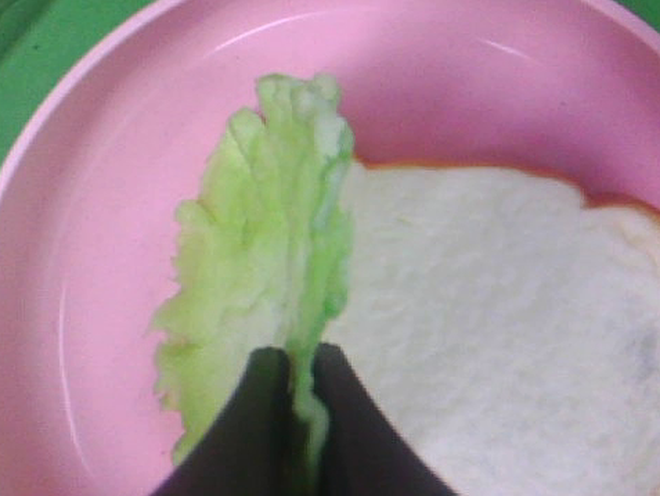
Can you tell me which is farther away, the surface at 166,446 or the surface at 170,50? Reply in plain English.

It's the surface at 166,446.

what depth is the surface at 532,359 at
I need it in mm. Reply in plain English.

Roughly 177 mm from the viewpoint.

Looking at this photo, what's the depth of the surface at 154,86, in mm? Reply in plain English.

It's roughly 175 mm from the lens.

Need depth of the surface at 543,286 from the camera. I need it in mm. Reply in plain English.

The surface at 543,286 sits about 174 mm away.

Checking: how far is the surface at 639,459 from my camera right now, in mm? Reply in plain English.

It's about 184 mm away.

